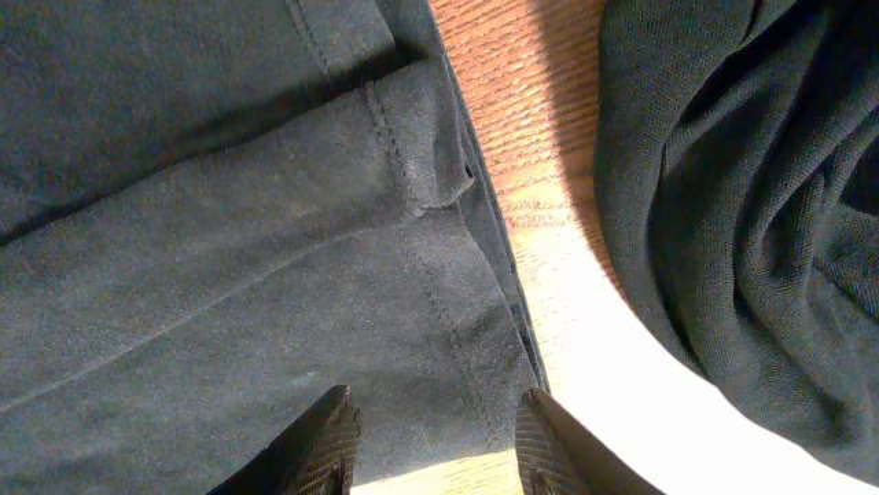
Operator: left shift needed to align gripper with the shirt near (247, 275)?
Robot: yes
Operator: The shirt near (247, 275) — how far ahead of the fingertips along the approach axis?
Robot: ~0.059 m
